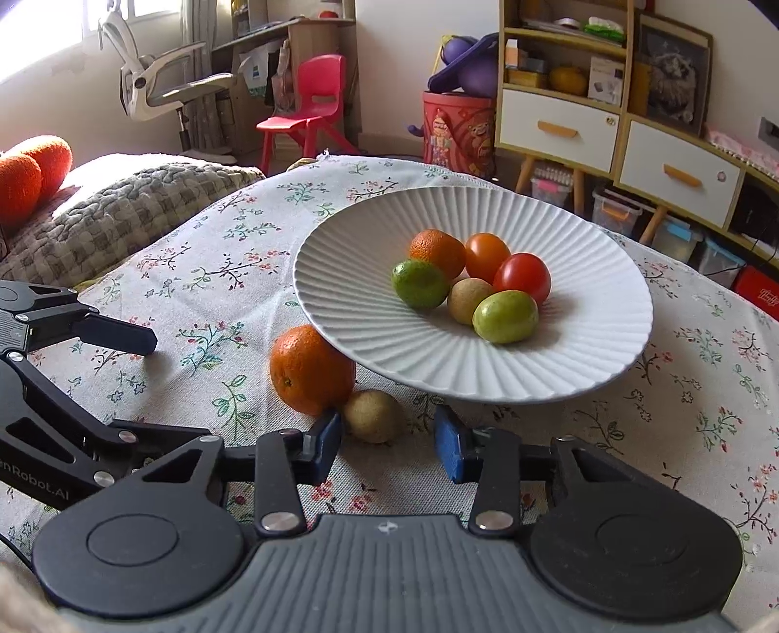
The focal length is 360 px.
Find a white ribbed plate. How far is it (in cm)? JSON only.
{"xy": [590, 335], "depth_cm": 16.6}
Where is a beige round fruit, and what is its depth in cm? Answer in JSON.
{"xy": [374, 416], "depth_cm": 14.8}
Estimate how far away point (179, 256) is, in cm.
28.4
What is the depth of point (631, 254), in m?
0.275
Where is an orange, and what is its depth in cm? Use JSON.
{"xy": [312, 377], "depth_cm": 15.2}
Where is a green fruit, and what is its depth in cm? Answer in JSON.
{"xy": [507, 317], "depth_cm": 17.1}
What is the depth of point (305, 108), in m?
1.280
